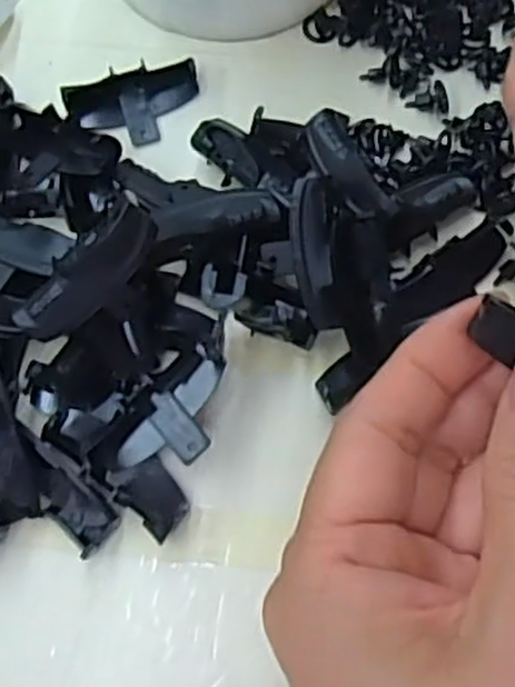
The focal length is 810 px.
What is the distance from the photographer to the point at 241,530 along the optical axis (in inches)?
8.53

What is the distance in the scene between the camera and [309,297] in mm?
217

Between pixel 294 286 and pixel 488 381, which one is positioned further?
pixel 294 286

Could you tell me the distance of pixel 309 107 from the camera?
0.806 ft

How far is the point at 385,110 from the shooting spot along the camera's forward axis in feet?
0.802

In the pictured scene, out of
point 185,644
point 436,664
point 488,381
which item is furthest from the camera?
point 185,644

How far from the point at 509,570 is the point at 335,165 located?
11.4 centimetres

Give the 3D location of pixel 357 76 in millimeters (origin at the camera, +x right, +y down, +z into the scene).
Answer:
(32, -85, 248)

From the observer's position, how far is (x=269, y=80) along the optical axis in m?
0.247

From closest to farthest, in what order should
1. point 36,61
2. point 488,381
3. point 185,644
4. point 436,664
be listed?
1. point 436,664
2. point 488,381
3. point 185,644
4. point 36,61

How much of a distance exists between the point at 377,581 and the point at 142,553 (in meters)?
0.073

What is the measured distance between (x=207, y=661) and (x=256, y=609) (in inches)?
0.65

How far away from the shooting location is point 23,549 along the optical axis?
216 millimetres

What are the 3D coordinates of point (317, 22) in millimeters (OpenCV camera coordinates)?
(20, -104, 250)

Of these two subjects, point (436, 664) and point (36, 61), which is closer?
point (436, 664)

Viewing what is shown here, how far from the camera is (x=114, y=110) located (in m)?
0.243

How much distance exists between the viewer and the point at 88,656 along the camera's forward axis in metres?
0.210

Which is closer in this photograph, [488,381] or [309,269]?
[488,381]

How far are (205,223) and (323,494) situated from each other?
0.076 m

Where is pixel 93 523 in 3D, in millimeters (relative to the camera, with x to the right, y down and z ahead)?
(-41, 44, 213)

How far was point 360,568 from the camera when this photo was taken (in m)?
0.167

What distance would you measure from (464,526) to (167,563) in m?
0.074

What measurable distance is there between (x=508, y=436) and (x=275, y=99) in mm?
128
